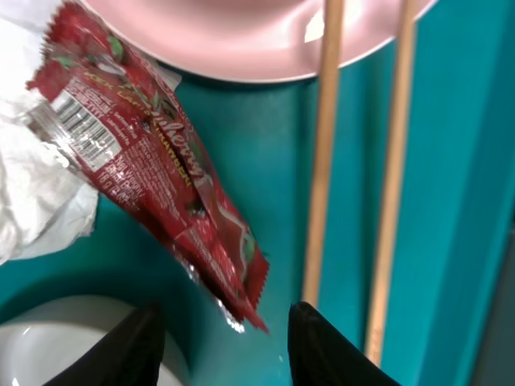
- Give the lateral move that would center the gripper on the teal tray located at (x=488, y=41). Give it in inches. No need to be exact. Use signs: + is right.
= +5
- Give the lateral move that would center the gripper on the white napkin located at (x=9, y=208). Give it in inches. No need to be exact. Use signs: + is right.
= -4
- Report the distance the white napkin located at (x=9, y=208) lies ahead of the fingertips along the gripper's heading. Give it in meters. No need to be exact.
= 0.05
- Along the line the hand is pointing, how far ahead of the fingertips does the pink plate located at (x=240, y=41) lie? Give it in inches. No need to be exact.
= 4
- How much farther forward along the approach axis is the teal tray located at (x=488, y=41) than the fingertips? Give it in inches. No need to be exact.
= 4
